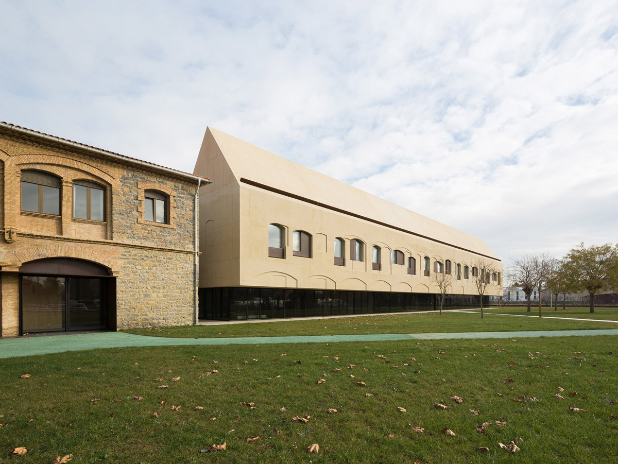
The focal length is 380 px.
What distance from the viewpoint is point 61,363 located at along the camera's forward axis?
8977 millimetres

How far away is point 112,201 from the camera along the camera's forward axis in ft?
59.2

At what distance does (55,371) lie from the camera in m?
8.20

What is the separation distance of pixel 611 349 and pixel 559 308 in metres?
57.4

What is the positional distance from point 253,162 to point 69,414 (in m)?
23.4

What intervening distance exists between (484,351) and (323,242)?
20.3 metres

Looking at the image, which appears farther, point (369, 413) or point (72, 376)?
point (72, 376)

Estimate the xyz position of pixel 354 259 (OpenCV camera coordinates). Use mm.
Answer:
(4109, 2507, 33812)

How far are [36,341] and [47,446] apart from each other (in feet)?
37.3

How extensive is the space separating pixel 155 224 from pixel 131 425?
15.8 meters

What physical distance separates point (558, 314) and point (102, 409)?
4138 centimetres

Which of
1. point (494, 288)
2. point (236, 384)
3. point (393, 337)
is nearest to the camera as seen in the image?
point (236, 384)

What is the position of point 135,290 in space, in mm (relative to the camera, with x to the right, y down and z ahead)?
(-8549, 2896, 18500)

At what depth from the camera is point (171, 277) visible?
20.0 metres

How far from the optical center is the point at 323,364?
28.8ft

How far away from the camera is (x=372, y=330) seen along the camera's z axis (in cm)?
1750

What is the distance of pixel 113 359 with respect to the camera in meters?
9.45

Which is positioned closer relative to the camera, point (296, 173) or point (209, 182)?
point (209, 182)

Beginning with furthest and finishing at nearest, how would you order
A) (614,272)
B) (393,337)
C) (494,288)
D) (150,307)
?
(494,288), (614,272), (150,307), (393,337)

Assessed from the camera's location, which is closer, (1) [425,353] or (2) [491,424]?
(2) [491,424]

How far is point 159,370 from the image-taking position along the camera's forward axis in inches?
327

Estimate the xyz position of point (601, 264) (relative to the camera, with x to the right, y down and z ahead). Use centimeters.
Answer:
(3465, 385, 4447)

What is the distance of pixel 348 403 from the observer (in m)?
6.02
